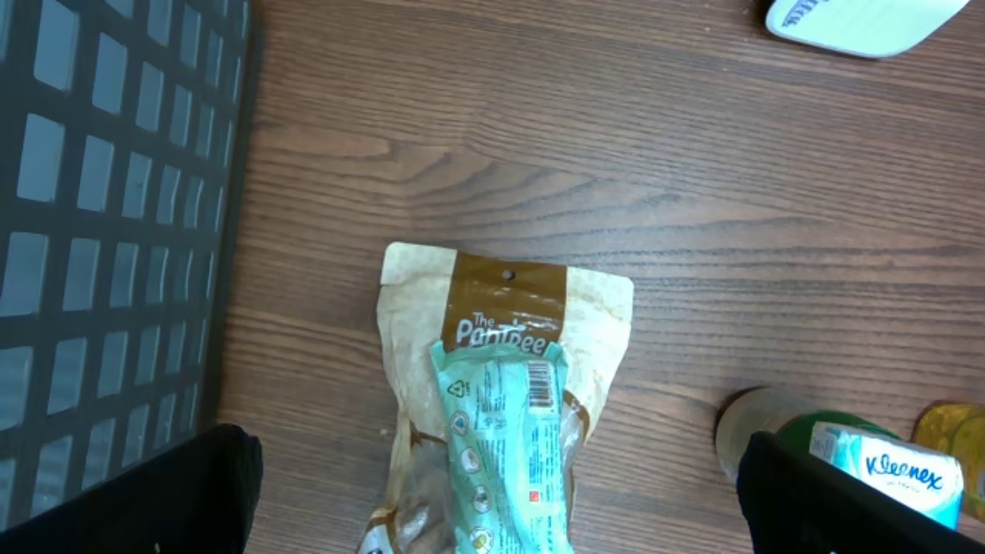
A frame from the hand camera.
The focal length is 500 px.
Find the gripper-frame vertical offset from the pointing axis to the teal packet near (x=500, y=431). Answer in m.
0.12 m down
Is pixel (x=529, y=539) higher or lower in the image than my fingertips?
lower
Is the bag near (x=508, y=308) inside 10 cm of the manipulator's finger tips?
nope
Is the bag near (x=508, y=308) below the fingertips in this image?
nope
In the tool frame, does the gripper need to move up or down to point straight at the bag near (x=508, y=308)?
down
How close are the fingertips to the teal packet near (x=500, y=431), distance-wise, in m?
~0.17 m
